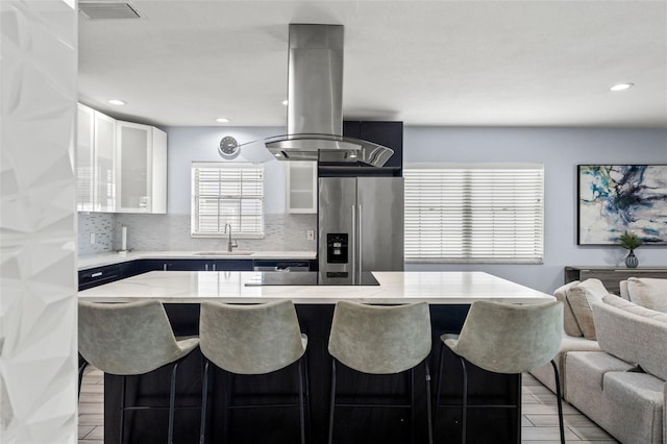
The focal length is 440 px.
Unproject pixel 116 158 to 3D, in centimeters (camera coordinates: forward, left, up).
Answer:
(475, 233, 68)

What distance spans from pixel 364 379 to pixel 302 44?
199 cm

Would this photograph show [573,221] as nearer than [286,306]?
No

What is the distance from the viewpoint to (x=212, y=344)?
201 centimetres

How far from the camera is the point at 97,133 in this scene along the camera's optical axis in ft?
14.5

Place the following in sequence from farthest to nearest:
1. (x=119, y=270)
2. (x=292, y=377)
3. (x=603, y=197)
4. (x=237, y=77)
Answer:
(x=603, y=197)
(x=119, y=270)
(x=237, y=77)
(x=292, y=377)

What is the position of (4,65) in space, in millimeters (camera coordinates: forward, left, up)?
(450, 335, 160)

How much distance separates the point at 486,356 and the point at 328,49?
193 centimetres

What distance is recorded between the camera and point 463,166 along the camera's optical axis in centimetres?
552

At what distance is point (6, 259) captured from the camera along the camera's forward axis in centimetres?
45

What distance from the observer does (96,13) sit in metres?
2.47

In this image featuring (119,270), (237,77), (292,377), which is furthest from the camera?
(119,270)

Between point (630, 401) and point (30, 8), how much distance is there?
299cm

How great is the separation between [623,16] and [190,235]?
15.6 feet

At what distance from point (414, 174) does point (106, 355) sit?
4.29 m

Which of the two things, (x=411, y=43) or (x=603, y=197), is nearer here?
(x=411, y=43)

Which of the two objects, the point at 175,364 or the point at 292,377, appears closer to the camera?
the point at 175,364

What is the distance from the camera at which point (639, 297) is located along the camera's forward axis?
3516 millimetres

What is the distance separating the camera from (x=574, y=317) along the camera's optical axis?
3.38m

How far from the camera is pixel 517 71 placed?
347cm

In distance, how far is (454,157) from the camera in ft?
18.2

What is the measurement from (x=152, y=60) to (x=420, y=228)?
3.60 meters

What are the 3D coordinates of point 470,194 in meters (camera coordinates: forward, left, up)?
(5.56, -1.72, 0.35)
